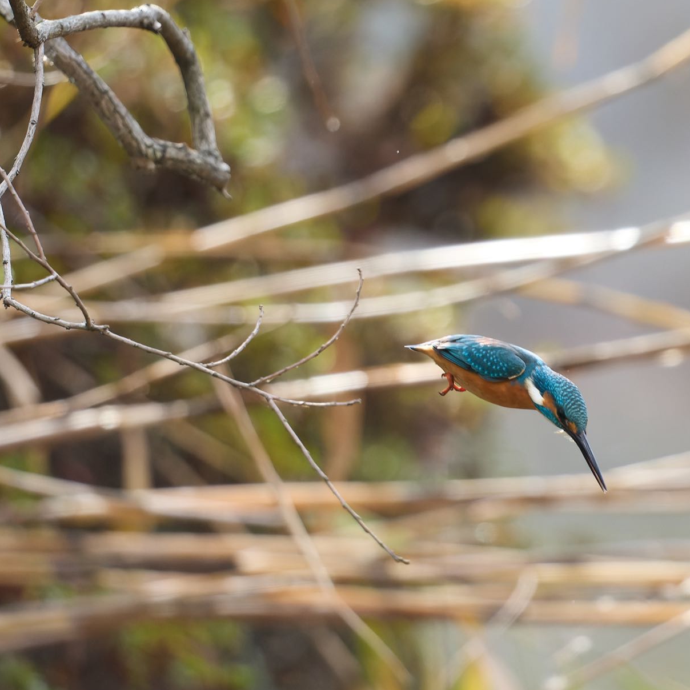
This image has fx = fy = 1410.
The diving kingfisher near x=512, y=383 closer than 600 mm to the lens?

no

